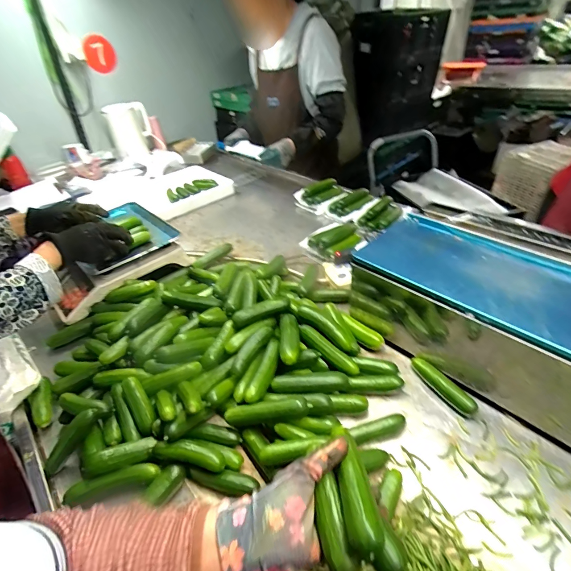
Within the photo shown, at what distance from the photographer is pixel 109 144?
1.799 meters

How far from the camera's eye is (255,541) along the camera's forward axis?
287 millimetres

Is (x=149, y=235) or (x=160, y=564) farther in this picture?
(x=149, y=235)

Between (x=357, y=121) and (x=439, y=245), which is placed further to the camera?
(x=357, y=121)

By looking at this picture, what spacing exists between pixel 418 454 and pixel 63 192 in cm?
150.6

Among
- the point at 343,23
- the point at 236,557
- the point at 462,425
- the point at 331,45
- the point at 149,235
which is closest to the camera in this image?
the point at 236,557

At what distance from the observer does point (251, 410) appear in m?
0.500

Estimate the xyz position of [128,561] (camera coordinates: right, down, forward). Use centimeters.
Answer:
(-13.3, 23.4, 28.6)

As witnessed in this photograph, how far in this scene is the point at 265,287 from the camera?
0.707 meters

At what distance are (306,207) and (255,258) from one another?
324 millimetres

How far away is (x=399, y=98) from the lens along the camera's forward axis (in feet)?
6.475

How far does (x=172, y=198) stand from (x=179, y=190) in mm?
89

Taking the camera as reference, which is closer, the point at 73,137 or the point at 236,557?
the point at 236,557

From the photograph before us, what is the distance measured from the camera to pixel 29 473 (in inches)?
19.38

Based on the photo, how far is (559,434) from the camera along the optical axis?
0.488m

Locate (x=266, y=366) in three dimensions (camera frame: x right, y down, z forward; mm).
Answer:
(-31, 133, 555)

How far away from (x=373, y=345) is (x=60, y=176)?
4.964 feet

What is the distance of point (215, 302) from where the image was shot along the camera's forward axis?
0.729 m

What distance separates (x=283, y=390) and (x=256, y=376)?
4.8cm

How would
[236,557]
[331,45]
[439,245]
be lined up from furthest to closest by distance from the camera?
[331,45], [439,245], [236,557]

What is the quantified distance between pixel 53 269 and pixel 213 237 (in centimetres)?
45.7

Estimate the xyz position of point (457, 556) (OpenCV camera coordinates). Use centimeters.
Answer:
(20.0, 31.4, 39.1)

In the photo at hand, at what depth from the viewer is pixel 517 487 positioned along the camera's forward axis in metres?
0.446
